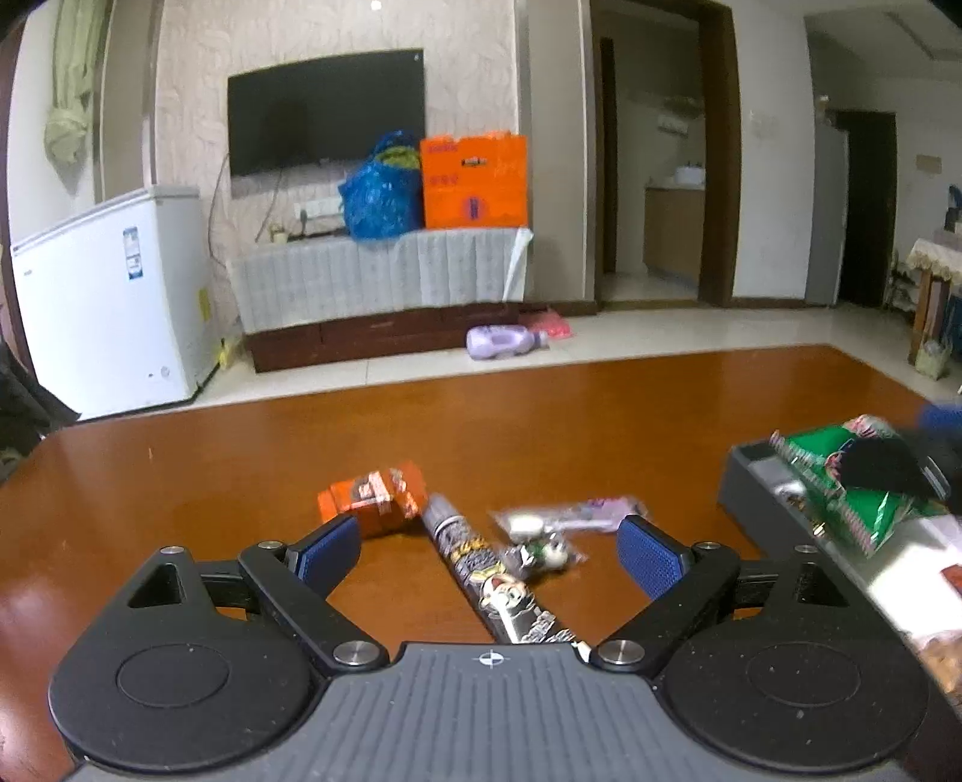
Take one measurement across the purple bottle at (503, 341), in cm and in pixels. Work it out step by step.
Physical size ≈ 35.5 cm
Edges: (466, 343), (547, 339)
Size in pixels = √((547 − 466)² + (343 − 339)²) = 81 px
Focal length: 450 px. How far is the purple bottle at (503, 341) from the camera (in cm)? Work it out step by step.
Distance from the camera = focal length × physical size / size in pixels = 450 × 35.5 / 81 = 197.2 cm
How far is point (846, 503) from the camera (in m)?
0.208
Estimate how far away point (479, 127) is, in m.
1.928
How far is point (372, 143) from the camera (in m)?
1.820
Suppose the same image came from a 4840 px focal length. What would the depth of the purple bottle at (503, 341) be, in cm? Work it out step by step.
Distance from the camera = focal length × physical size / size in pixels = 4840 × 35.5 / 81 = 2121.2 cm
